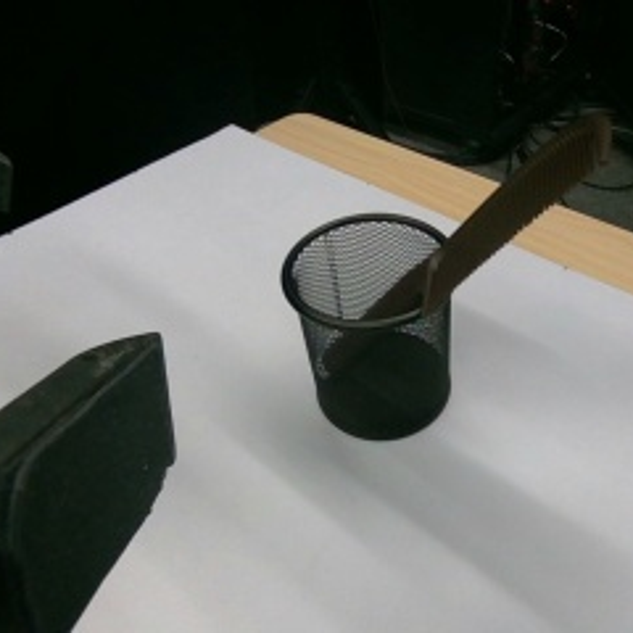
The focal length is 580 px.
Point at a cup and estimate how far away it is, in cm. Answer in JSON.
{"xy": [375, 357], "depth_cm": 28.0}
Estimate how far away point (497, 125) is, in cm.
169.5
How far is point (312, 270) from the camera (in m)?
0.315
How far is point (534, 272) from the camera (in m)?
0.427
